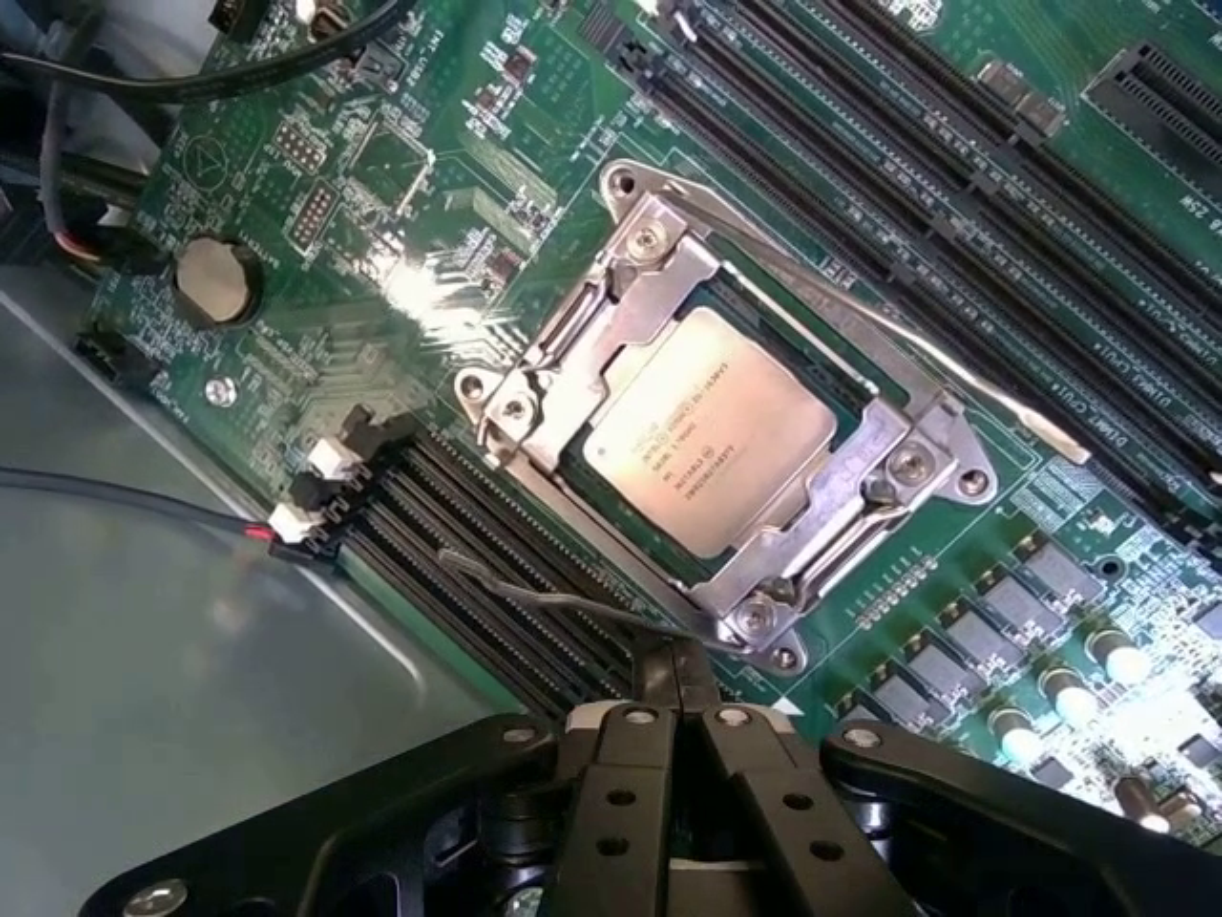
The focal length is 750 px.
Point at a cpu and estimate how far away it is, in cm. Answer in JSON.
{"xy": [709, 453], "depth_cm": 15.7}
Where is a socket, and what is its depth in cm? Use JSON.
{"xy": [913, 470], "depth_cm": 15.0}
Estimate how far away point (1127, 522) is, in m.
0.148
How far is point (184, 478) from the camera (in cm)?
18.8
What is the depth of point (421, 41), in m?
0.160
